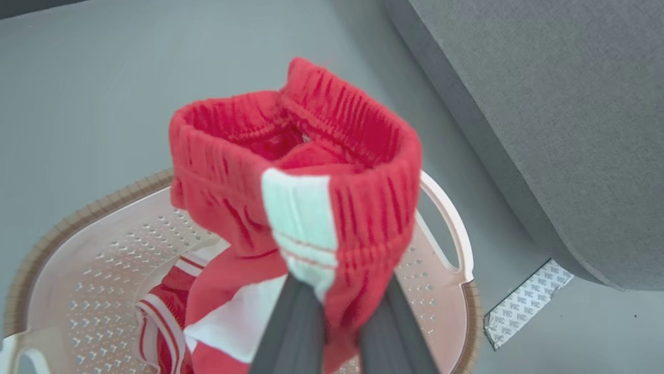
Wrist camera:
Question: From where this photo was taken, how far away is the spot at [499, 173]?
[a] 67 centimeters [b] 15 centimeters [c] 40 centimeters [d] 24 centimeters
Answer: c

Question: how far away is the spot at [468, 15] from the camera in this shot
[a] 33 centimeters [b] 74 centimeters [c] 50 centimeters
Answer: a

Question: How far from the camera would you say the spot at [450, 168] is?
[a] 70 centimeters [b] 47 centimeters
Answer: b

